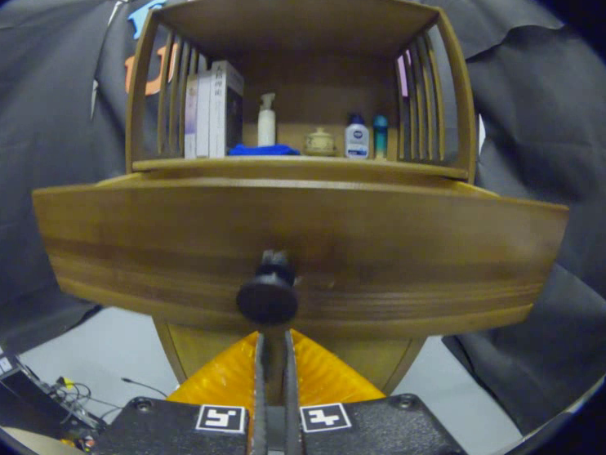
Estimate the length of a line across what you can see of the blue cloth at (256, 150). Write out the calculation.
Physical size ≈ 14.3 cm
Edges: (231, 150), (296, 150)
Size in the image = 296 - 231 = 65 px
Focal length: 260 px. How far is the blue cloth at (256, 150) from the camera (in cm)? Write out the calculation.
Distance from the camera = focal length × physical size / size in the image = 260 × 14.3 / 65 = 57.2 cm
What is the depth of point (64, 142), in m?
0.800
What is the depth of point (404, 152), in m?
0.591
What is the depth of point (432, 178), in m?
0.321
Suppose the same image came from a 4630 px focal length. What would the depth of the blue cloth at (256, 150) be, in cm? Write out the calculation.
Distance from the camera = focal length × physical size / size in the image = 4630 × 14.3 / 65 = 1018.6 cm
